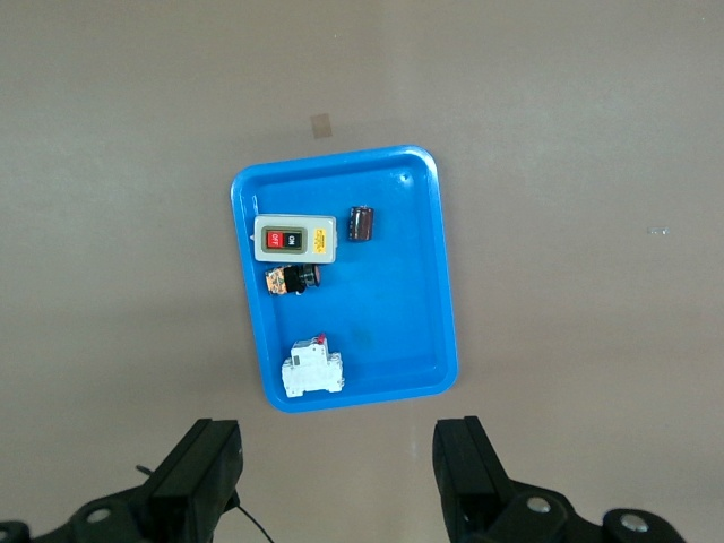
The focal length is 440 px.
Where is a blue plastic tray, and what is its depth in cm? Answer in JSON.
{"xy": [380, 304], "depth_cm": 60.4}
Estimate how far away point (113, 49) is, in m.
0.551
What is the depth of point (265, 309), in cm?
58.2
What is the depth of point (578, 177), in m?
0.582
